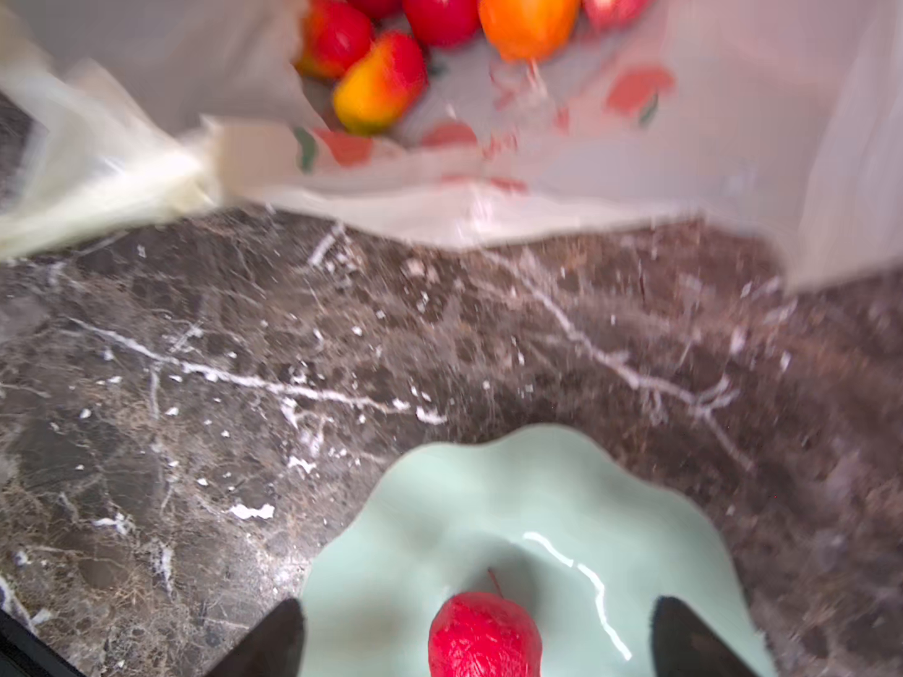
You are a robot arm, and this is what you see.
With a depth crop keeping only points farther than some threshold, which of the red fruit @ (483, 640) or the orange fruit @ (528, 25) could be kept while the other is removed?
=> the orange fruit
With two side-by-side cameras at this spot, which would have the bigger pixel offset between views: the orange fruit @ (528, 25) or the red fruit @ (483, 640)?
=> the red fruit
